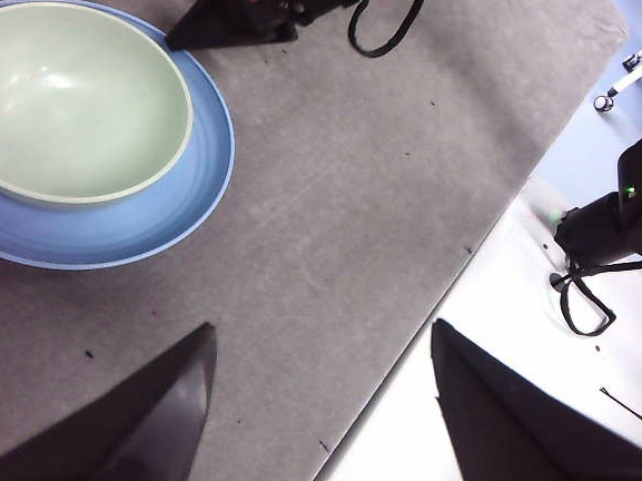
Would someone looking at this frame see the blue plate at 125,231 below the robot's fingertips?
No.

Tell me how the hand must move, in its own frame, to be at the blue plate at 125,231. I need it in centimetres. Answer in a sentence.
Move 12 centimeters to the left, 5 centimeters down and 18 centimeters forward.

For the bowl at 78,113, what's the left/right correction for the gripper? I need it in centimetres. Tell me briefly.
Probably 16 centimeters to the left.

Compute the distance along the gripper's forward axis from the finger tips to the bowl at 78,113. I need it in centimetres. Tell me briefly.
22 centimeters in the pointing direction.

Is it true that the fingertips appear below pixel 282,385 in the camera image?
No.

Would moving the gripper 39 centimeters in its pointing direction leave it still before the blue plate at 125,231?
no

